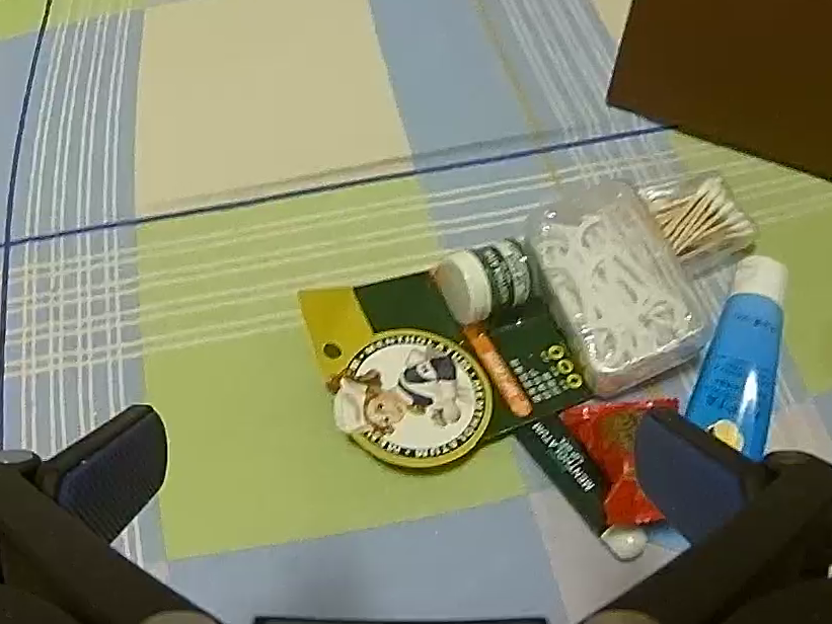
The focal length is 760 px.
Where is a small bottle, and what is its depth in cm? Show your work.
Pixel: (492, 279)
Edge pixels: (474, 248), (498, 313)
Apparent span = sqrt((498 - 474)^2 + (313 - 248)^2) = 69 px
Actual span ≈ 2.9 cm
Distance from the camera = focal length * actual span / apparent span = 760 * 2.9 / 69 = 31.9 cm
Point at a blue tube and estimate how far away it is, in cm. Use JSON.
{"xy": [733, 398], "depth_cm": 29.8}
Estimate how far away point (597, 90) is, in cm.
42.4
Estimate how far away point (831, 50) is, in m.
0.325
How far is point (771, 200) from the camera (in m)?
0.383
